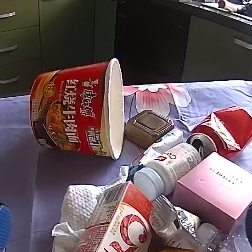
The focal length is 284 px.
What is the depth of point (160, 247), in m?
0.274
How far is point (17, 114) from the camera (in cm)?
44.2
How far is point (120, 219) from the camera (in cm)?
24.5
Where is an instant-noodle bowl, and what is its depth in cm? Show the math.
Location: (77, 113)
Opposite edges: (74, 67), (78, 152)
Size in the image = sqrt((78 - 74)**2 + (152 - 67)**2) = 85 px
True size ~ 10.8 cm
Depth = focal length * true size / size in the image = 284 * 10.8 / 85 = 36.1 cm
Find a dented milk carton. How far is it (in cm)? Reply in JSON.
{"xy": [111, 250], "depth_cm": 22.3}
